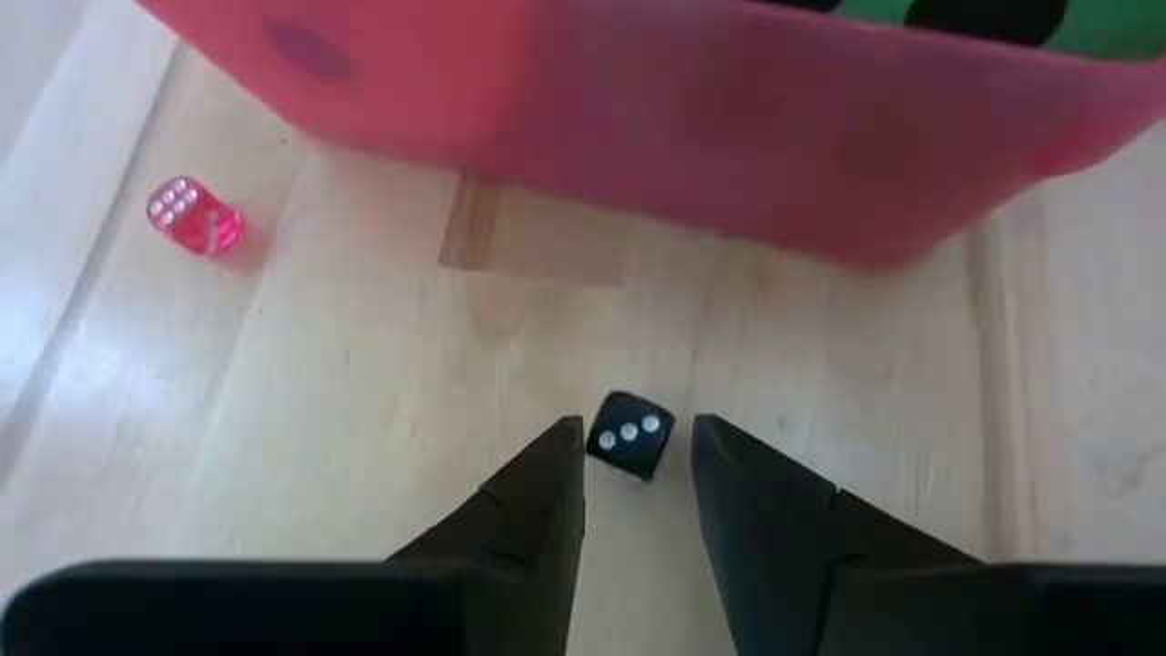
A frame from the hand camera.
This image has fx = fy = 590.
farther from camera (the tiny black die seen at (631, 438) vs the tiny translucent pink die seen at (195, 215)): the tiny translucent pink die
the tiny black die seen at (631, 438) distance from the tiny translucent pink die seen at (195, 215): 11 centimetres
